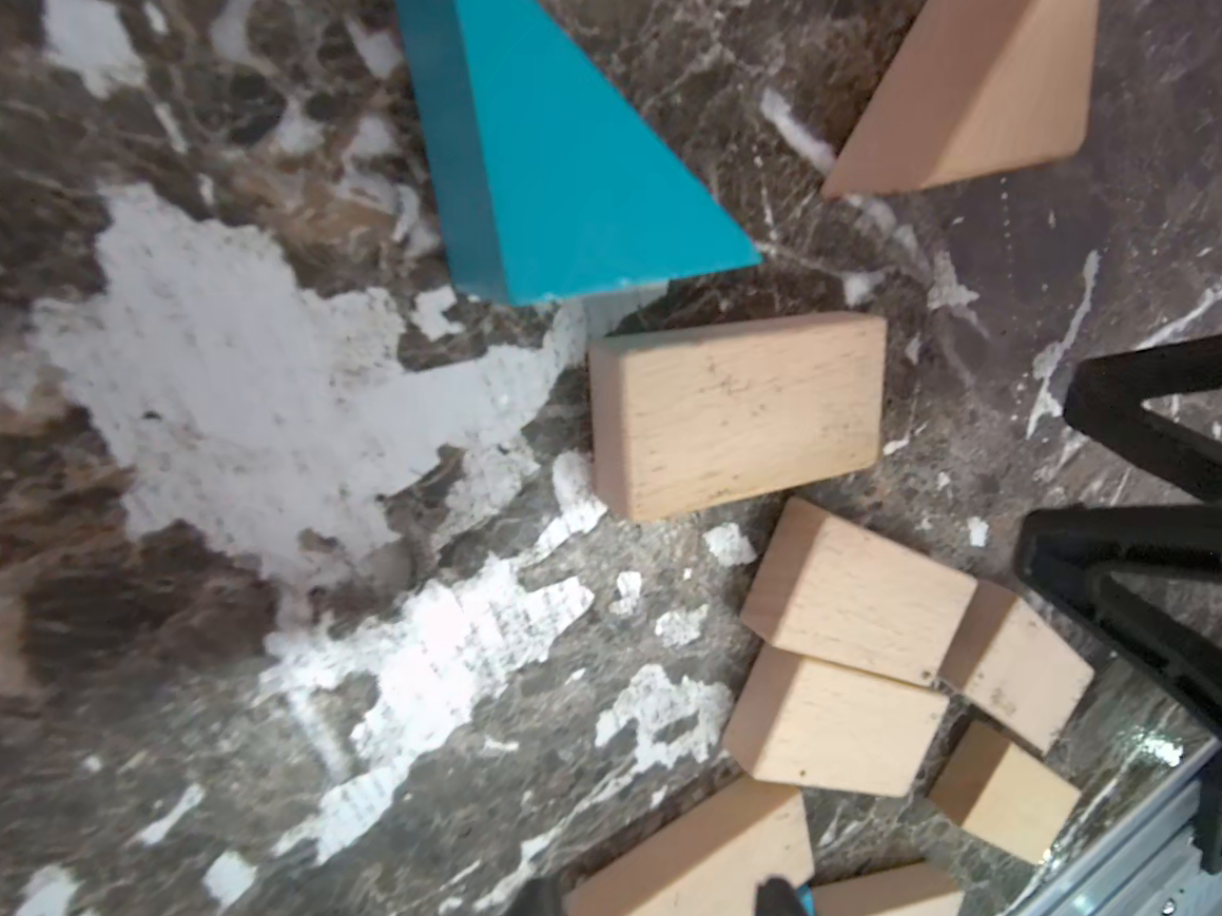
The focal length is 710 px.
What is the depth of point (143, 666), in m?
0.109
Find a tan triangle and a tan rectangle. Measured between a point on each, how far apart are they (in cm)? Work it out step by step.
Tan triangle: pixel (978, 103), depth ≈ 11.7 cm
Tan rectangle: pixel (670, 902), depth ≈ 16.1 cm
Gap in the image plane ≈ 15.4 cm
Depth gap = 16.1 - 11.7 = 4.4 cm
Total distance = sqrt(gap in the image plane^2 + depth gap^2) = sqrt(15.4^2 + 4.4^2) = 16.0 cm
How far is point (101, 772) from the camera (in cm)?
11.0
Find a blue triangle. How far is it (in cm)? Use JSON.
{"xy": [570, 205], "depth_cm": 9.0}
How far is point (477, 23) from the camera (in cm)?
7.9
